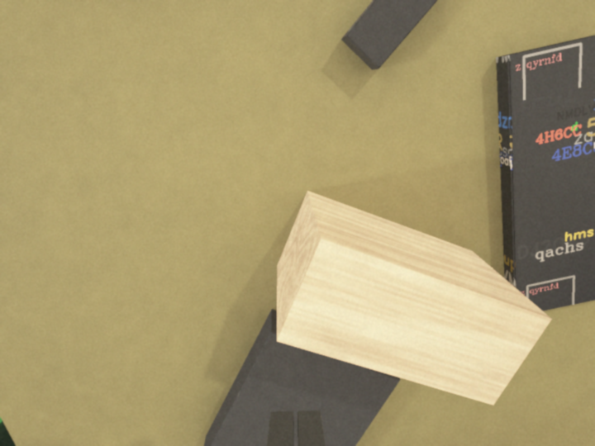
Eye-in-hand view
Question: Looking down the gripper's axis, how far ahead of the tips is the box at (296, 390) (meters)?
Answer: 0.15 m.

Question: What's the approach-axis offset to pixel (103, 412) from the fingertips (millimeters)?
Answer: 175 mm.

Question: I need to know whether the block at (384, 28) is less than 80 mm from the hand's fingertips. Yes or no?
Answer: No.

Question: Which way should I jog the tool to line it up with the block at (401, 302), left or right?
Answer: Right.

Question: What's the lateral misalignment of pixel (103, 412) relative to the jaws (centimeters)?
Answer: 16 cm left.

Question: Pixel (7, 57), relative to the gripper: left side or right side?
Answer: Left.

